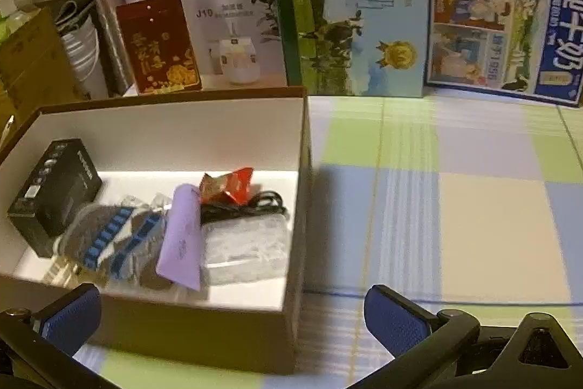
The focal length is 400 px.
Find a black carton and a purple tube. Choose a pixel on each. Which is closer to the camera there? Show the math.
Black carton: at (64, 179), depth: about 43.6 cm
Purple tube: at (178, 264), depth: about 35.1 cm
Compare the depths: 35.1 < 43.6
Closer: purple tube
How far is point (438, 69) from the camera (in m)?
0.531
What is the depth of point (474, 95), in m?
0.525
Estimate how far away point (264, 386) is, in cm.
30.0
